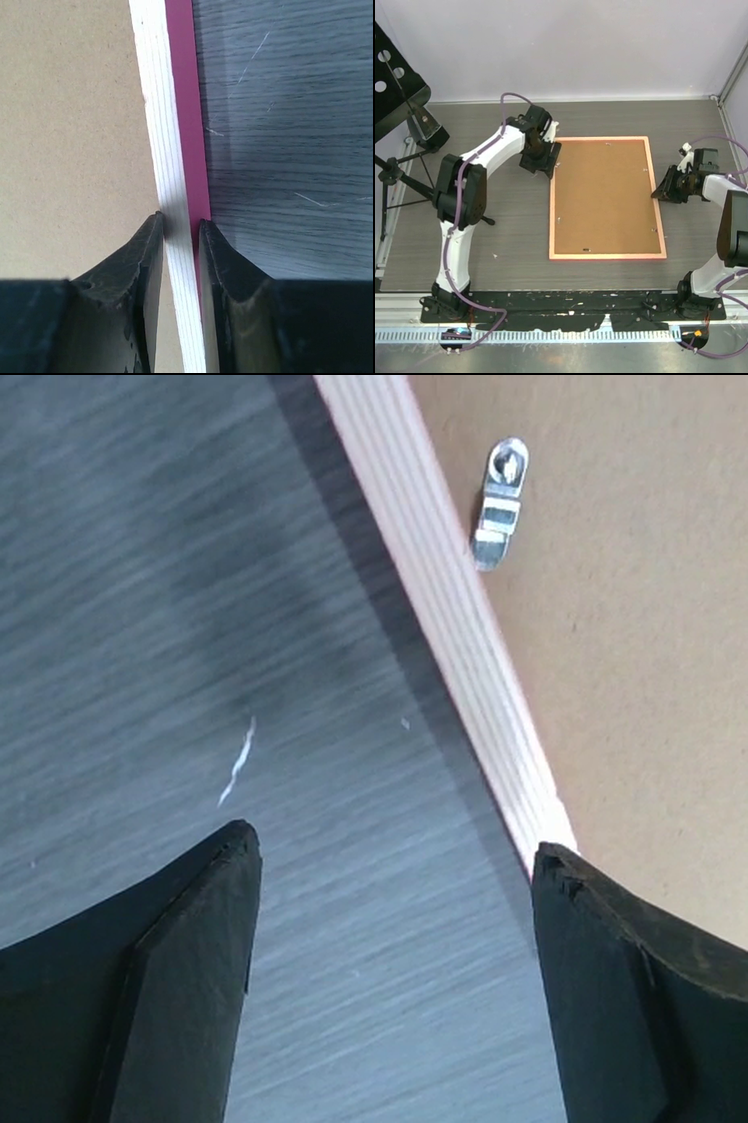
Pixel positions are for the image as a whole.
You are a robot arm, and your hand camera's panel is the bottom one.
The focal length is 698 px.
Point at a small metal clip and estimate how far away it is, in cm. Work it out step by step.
Pixel: (498, 504)
Edges: (486, 571), (512, 438)
Apparent size = sqrt((512 - 486)^2 + (571 - 438)^2) = 136 px
Real size: about 2.7 cm
Distance = focal length * real size / apparent size = 698 * 2.7 / 136 = 13.9 cm
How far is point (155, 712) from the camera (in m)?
0.160
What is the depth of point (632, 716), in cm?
17.9
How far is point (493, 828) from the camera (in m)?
0.192
